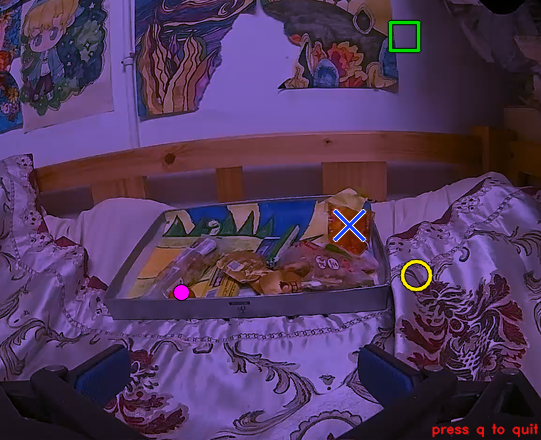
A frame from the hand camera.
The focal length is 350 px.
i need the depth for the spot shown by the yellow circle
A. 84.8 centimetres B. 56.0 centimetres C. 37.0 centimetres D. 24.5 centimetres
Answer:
C
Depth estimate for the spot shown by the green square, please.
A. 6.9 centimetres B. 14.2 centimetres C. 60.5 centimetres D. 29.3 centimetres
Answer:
C
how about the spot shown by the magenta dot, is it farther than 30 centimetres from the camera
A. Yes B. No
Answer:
A
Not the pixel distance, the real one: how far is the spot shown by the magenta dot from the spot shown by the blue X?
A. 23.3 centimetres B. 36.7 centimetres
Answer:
A
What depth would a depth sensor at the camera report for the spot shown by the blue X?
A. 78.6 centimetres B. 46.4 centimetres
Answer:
B
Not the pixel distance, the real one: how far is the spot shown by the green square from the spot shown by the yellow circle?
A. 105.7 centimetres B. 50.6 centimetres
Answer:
B
